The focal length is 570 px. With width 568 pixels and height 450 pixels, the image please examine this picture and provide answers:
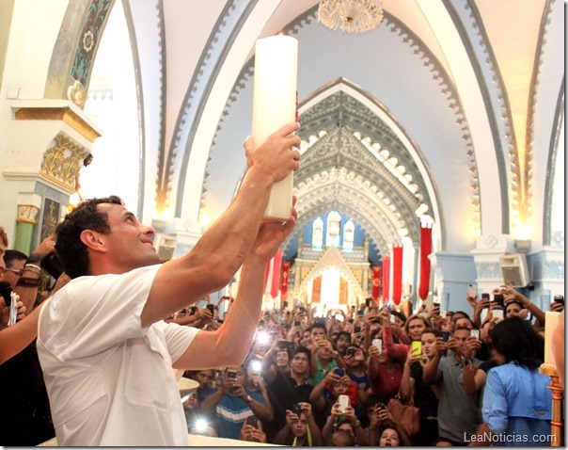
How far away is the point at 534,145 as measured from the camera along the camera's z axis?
27.5 ft

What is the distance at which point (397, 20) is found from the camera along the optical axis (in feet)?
34.8

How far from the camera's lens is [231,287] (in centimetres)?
1390

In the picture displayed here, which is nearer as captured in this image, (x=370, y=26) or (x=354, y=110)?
(x=370, y=26)

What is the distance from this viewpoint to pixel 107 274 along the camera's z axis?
132cm

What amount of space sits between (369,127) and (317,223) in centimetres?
1878

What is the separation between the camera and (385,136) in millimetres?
14008

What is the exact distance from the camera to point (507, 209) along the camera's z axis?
342 inches

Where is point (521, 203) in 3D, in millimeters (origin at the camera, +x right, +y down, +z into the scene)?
(3548, -316, 8531)

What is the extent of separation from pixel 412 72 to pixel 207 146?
4631 millimetres

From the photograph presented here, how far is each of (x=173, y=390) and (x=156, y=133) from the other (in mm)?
7626

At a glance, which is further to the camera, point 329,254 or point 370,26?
point 329,254

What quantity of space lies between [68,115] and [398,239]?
18386mm

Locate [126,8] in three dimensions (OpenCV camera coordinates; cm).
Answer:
(-203, -280, 737)

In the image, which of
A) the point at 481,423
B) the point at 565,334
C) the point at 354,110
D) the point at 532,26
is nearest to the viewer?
the point at 565,334

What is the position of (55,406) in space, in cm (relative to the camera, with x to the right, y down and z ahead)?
(-49, 39, 123)

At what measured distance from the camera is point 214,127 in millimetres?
8758

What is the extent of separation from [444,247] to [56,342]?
32.2ft

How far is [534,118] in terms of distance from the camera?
27.4 ft

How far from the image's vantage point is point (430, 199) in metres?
11.4

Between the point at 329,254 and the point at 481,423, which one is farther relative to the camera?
the point at 329,254

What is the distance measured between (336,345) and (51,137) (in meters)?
3.19

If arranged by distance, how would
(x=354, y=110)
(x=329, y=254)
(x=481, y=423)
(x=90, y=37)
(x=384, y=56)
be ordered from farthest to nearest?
(x=329, y=254)
(x=354, y=110)
(x=384, y=56)
(x=90, y=37)
(x=481, y=423)
